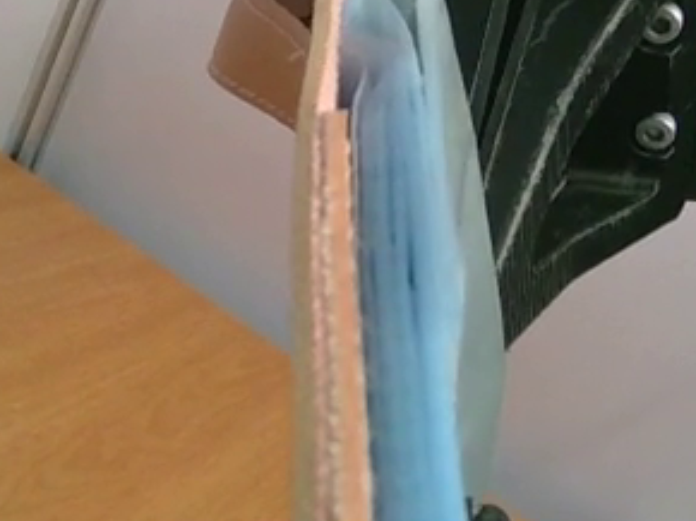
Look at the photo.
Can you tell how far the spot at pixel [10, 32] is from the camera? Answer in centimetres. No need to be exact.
About 89 cm.
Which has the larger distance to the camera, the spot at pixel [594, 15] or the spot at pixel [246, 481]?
The spot at pixel [246, 481].
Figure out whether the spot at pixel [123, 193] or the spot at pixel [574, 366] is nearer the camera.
The spot at pixel [574, 366].
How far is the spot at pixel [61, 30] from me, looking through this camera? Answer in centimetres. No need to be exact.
About 94 cm.
